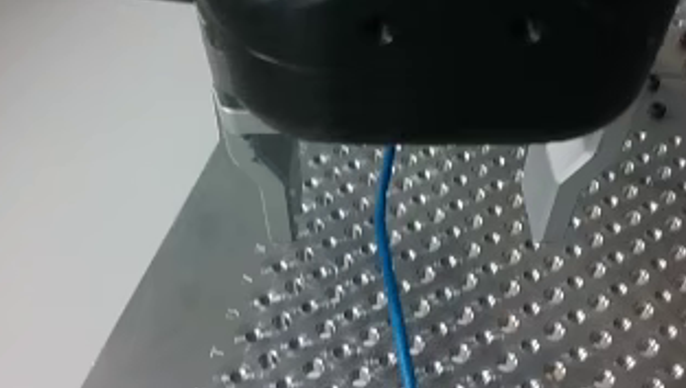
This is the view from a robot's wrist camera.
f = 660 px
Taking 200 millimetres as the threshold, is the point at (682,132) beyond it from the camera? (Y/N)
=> Y
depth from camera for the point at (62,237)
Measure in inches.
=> About 50.6 inches from the camera.
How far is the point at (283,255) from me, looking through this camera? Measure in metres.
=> It's roughly 0.331 metres from the lens.
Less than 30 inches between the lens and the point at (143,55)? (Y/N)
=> N
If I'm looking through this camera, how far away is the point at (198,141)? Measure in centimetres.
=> It's 146.1 centimetres away.
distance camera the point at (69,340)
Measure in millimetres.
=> I'd say 1138 millimetres.
